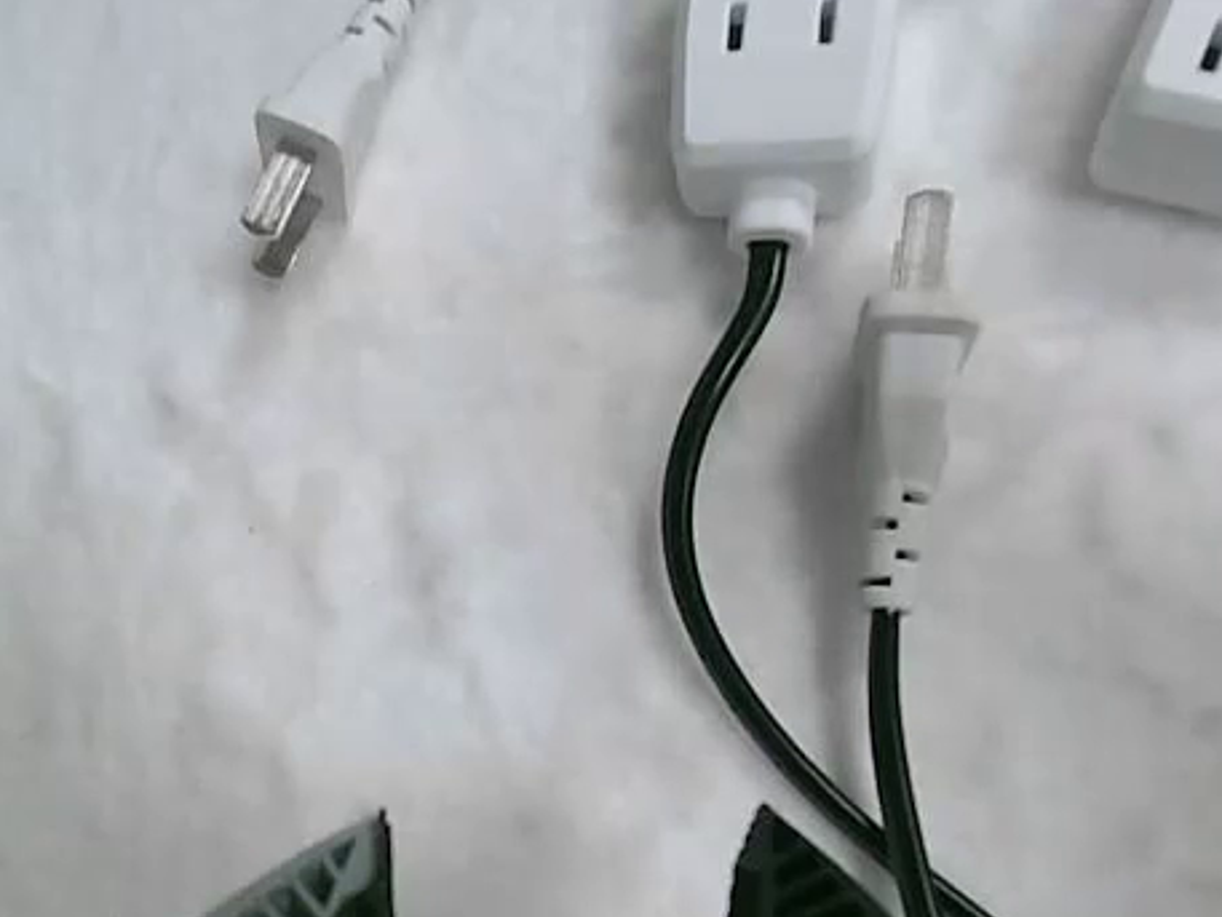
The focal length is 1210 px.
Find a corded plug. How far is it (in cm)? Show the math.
Pixel: (779, 70)
Endpoints: (675, 121), (881, 121)
Apparent size = 881 - 675 = 206 px
Actual size: about 2.3 cm
Depth = focal length * actual size / apparent size = 1210 * 2.3 / 206 = 13.5 cm
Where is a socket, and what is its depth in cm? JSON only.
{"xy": [1207, 132], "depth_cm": 13.1}
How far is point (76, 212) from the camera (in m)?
0.184
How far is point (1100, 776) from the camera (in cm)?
13.5
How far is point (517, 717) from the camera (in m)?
0.153
